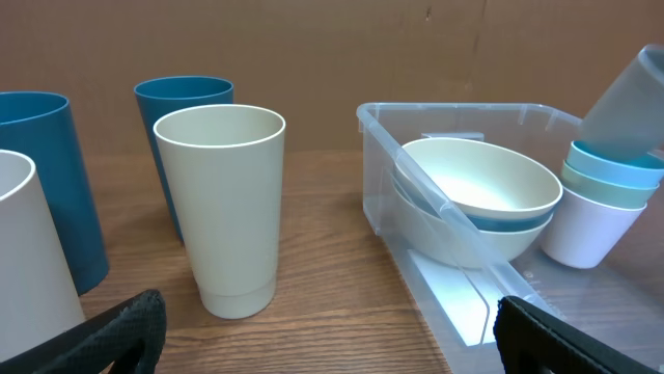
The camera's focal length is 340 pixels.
[INFO] the blue cup @ (37,133) forward separation from the jaw tips along the gripper's axis: 15 cm
[INFO] the container @ (605,299) left/right from fingers: right by 27 cm
[INFO] the blue cup @ (37,133) alignment move from the gripper axis: left by 21 cm / up by 0 cm
